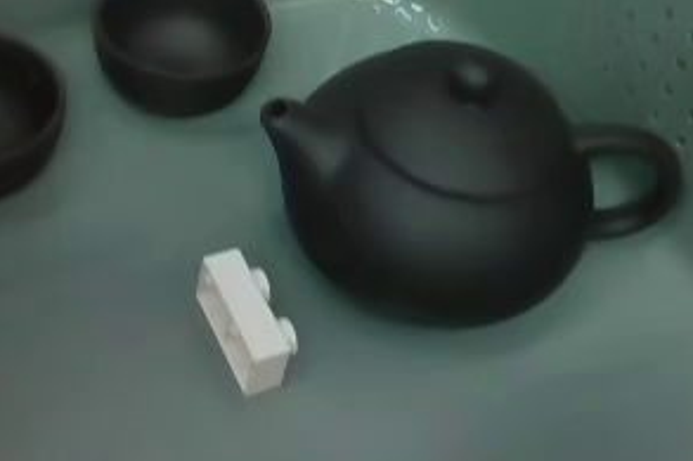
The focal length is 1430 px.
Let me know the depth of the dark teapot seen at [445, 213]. I'd say 35.8 centimetres.
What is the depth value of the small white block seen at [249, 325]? Looks like 34.9 centimetres.
